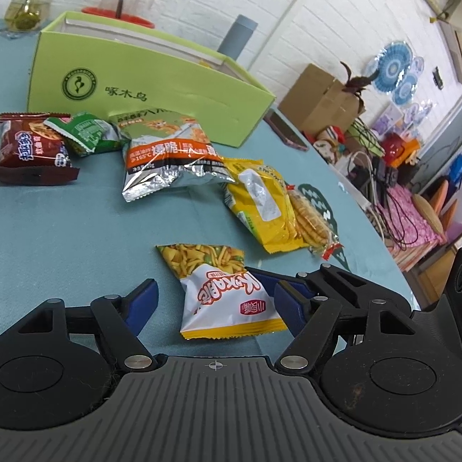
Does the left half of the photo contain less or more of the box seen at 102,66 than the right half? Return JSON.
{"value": "more"}

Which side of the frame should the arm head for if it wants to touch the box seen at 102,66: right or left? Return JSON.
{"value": "left"}

